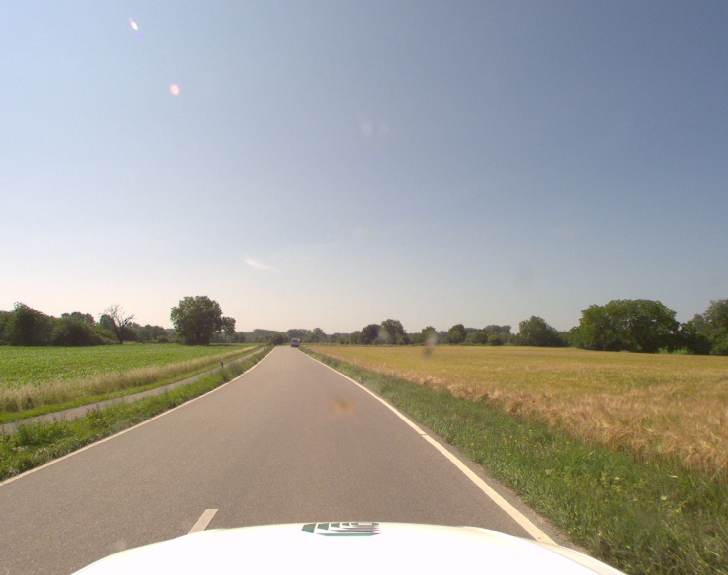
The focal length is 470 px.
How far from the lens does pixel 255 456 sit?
21.8ft

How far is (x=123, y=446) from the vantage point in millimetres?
7696

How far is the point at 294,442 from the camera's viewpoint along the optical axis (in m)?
7.47

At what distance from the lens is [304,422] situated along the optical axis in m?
9.59

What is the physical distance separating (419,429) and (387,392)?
5.64 metres

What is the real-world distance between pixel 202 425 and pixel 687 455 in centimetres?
815

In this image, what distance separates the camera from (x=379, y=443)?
7.32 metres

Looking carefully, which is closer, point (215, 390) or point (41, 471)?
point (41, 471)

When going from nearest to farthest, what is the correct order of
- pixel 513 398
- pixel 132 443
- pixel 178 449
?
pixel 178 449 → pixel 132 443 → pixel 513 398

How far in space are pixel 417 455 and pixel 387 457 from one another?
0.47 metres

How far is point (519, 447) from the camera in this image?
587 cm

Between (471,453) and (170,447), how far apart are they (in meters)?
4.67

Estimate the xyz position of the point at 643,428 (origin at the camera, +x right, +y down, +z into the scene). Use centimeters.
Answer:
(377, 190, 654)

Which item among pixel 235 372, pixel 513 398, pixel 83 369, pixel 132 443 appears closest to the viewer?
pixel 132 443

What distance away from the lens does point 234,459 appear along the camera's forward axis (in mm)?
6226

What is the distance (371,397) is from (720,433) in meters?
9.77

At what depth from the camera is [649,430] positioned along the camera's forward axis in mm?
6446

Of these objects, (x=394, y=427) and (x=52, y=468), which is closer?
(x=52, y=468)

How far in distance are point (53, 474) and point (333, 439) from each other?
405 cm

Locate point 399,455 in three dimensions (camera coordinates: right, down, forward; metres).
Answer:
(0.48, 2.34, 6.53)

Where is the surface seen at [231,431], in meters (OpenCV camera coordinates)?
(-2.54, 2.68, 8.61)

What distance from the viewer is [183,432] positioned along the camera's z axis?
341 inches

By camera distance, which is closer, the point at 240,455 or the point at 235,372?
the point at 240,455
